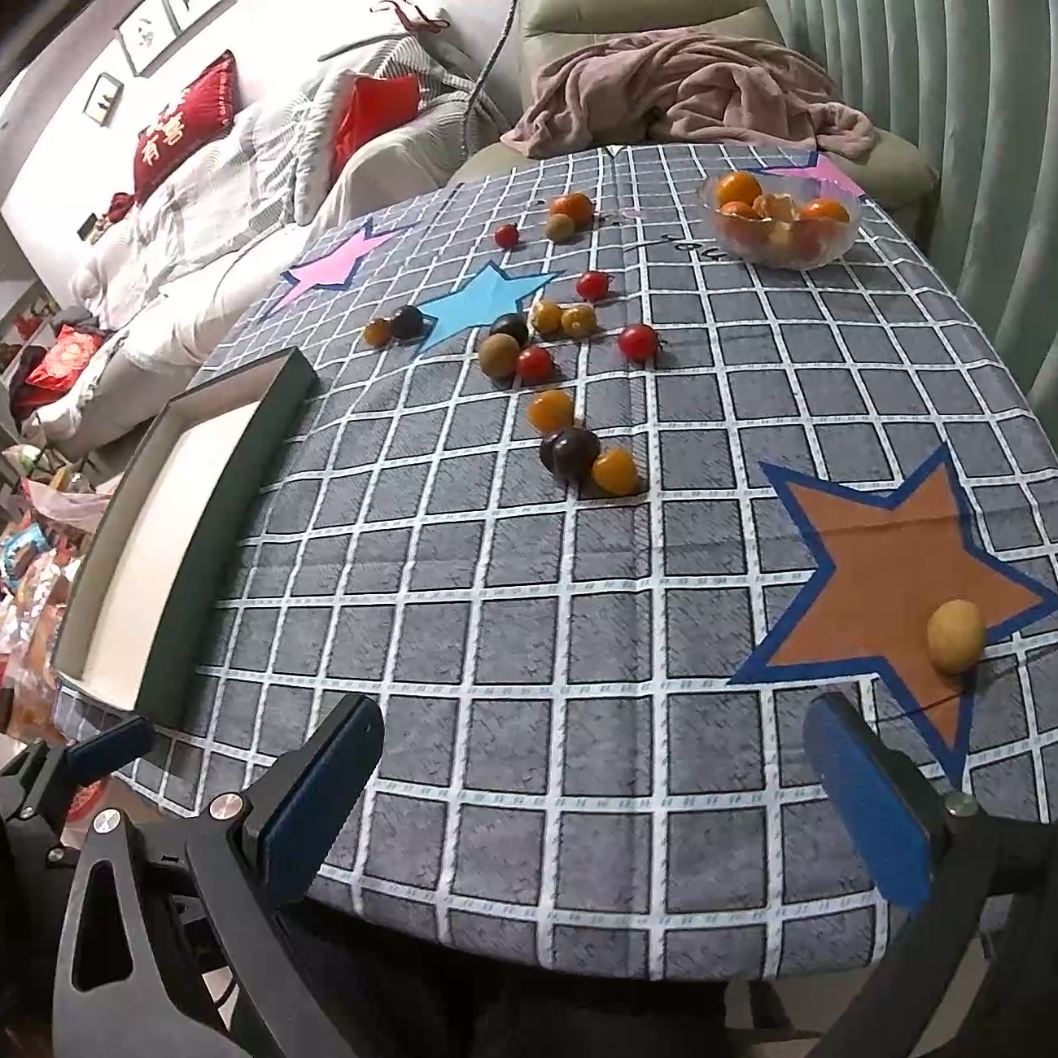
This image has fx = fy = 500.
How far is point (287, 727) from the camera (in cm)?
19.8
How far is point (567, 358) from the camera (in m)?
0.284
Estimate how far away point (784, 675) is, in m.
0.172
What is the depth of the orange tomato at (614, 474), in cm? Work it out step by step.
Physical size ≈ 2.2 cm
Endpoints: (610, 447), (618, 496)
Apparent size = √((618 − 610)² + (496 − 447)²) = 50 px
Depth = focal length × physical size ÷ apparent size = 500 × 2.2 ÷ 50 = 22.0 cm
